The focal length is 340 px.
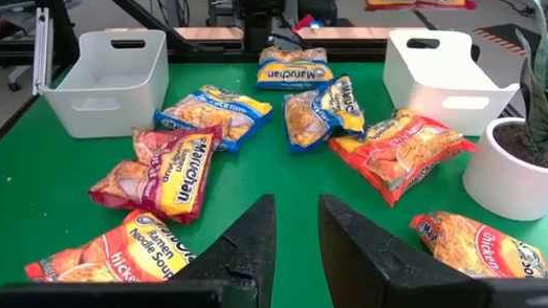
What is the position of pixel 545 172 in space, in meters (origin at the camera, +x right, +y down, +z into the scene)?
(0.262, 0.018, 0.329)

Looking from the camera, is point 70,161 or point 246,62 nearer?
point 70,161

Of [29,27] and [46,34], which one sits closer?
[46,34]

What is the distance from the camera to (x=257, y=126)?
0.480 meters

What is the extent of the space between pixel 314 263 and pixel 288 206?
0.245ft

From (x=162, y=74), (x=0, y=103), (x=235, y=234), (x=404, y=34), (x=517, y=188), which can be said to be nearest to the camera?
(x=235, y=234)

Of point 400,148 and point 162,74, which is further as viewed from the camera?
point 162,74

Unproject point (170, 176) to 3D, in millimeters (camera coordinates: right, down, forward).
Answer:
(-109, 24, 362)

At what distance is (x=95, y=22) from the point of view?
255.9 cm

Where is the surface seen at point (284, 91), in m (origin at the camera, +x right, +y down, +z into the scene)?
(0.017, -0.104, 0.575)

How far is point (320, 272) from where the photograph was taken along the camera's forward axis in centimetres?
32.1

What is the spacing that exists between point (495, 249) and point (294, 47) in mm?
502

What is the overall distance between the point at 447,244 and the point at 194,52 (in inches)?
21.42

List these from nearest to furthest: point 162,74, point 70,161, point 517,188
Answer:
point 517,188, point 70,161, point 162,74

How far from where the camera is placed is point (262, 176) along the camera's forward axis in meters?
0.419

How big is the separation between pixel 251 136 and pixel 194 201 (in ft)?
0.499

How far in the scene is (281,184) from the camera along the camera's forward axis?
1.341ft

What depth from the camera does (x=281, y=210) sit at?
0.380 metres

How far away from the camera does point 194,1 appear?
2.911 m

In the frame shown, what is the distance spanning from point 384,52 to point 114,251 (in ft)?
1.951

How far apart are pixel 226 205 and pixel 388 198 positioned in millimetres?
181

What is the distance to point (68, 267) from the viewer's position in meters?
0.280

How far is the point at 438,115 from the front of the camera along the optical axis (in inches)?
18.27
